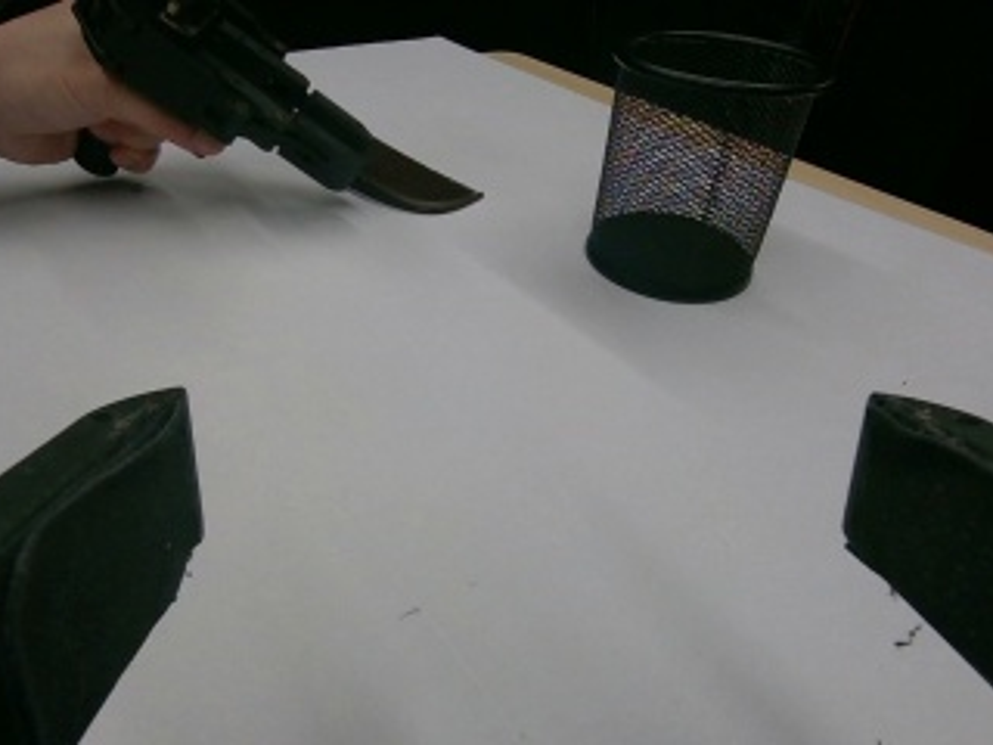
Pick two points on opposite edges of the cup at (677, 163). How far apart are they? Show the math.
Actual span ≈ 7.4 cm
Opposite edges: (607, 153), (782, 180)
Span in pixels = √((782 - 607)² + (180 - 153)²) = 177 px
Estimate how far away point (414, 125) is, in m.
0.484
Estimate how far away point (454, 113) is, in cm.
50.9
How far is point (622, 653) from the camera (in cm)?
17.7
